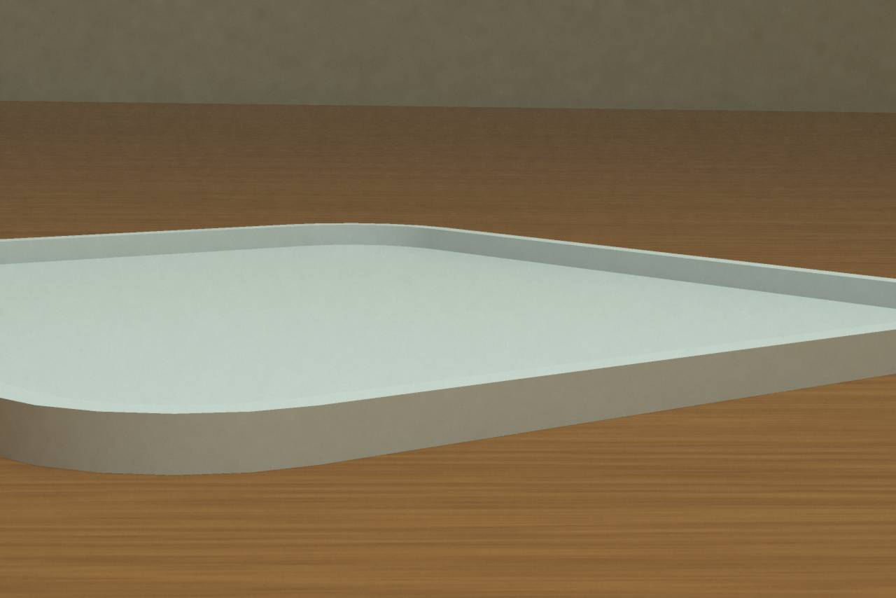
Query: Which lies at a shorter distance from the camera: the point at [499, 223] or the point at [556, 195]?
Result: The point at [499, 223].
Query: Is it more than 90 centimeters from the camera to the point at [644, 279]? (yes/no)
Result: No.
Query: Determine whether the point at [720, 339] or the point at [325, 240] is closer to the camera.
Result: The point at [720, 339].
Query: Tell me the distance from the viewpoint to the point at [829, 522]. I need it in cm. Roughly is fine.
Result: About 28 centimeters.
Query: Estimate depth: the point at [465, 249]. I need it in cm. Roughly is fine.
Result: About 68 centimeters.
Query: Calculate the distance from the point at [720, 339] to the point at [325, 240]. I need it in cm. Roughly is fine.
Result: About 27 centimeters.
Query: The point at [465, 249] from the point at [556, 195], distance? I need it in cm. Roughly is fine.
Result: About 39 centimeters.
